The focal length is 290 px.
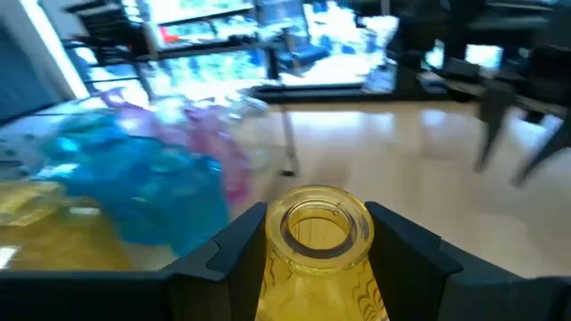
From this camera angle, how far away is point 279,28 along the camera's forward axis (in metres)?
2.139

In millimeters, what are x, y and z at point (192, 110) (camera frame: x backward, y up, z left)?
(-261, 49, 87)

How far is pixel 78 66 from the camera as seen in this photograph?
3.576 meters

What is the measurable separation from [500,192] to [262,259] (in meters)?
0.338

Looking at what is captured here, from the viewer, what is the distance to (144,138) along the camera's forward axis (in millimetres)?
252

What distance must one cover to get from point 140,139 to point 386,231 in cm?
23.2

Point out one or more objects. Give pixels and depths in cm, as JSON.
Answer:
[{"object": "yellow vase", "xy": [318, 259], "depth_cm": 8.6}]

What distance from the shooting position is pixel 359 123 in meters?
0.514

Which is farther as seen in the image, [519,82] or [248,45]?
[248,45]

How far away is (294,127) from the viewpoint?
548mm

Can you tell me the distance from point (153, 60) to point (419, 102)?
6.703ft

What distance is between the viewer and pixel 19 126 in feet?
10.650

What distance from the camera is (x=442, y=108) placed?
0.510 metres

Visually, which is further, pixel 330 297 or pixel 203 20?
pixel 203 20

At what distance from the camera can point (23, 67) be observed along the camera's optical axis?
339.9 centimetres

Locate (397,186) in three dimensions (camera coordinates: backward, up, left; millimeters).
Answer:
(-359, -29, -136)

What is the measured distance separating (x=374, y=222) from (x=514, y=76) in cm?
28.1

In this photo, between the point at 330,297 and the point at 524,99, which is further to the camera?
the point at 524,99
